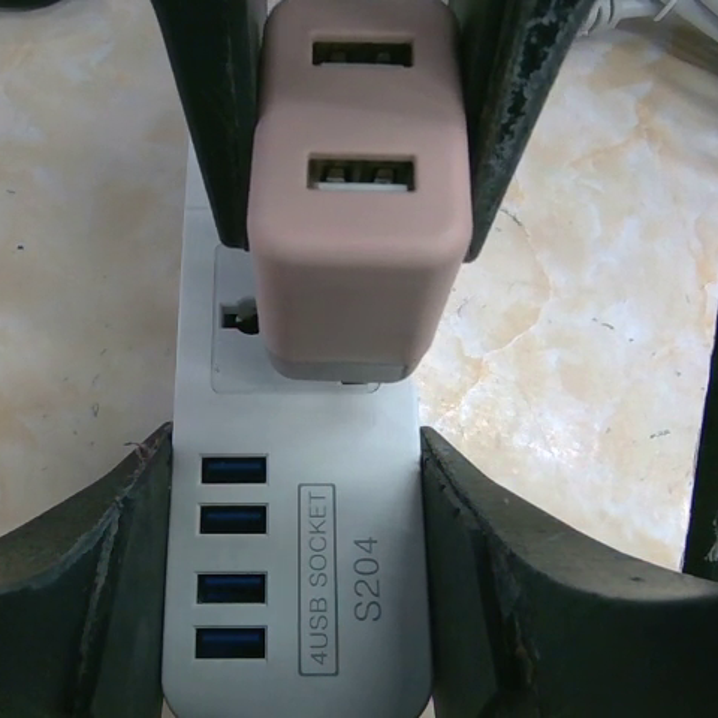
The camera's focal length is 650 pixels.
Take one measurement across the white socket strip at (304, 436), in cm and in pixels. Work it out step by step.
True size ≈ 4.7 cm
Edge pixels: (174, 436), (418, 436)
Size in the image = 418 - 174 = 244 px
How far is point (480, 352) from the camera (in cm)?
17.2
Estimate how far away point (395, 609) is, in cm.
11.6
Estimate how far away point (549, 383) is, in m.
0.17
